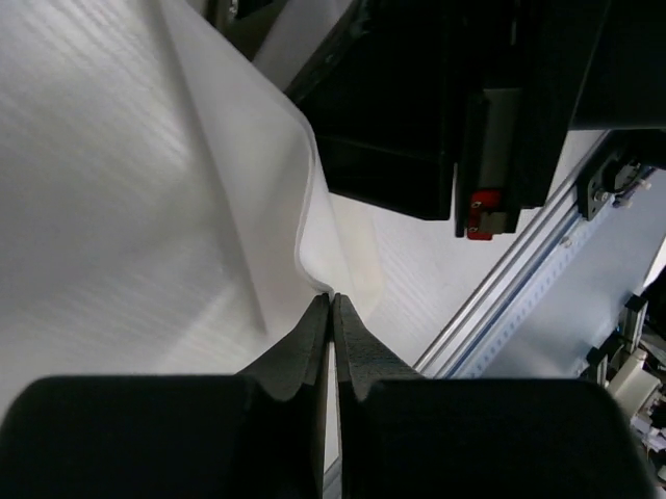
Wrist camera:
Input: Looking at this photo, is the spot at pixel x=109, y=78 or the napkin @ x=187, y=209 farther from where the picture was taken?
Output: The napkin @ x=187, y=209.
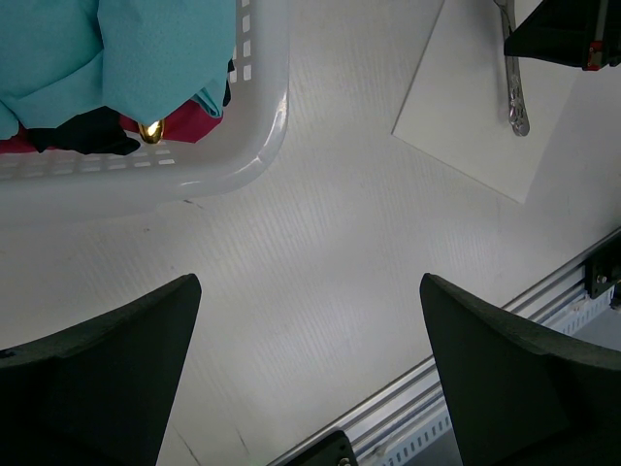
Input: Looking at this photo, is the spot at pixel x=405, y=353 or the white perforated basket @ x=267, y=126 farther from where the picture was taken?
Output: The spot at pixel x=405, y=353.
